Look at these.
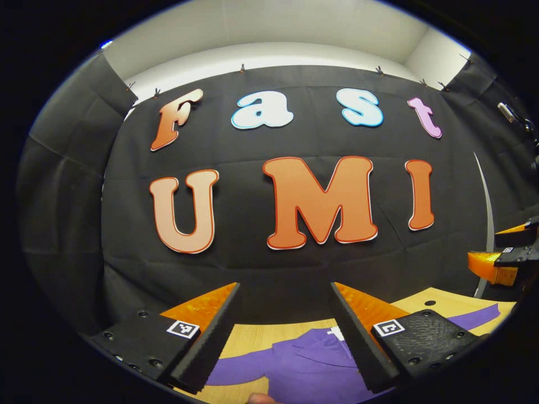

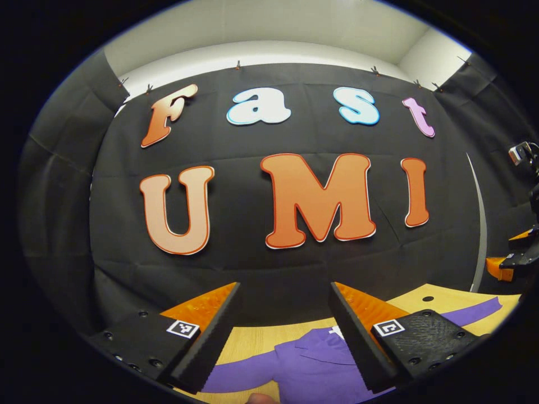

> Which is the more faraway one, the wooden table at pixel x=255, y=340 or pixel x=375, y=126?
pixel x=375, y=126
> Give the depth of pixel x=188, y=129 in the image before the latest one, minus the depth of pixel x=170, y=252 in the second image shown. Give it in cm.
10.2
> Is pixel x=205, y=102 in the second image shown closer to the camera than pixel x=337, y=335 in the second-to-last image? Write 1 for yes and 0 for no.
0
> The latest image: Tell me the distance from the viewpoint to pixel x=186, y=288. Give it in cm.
56.3
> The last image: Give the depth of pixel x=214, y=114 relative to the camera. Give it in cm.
62.2
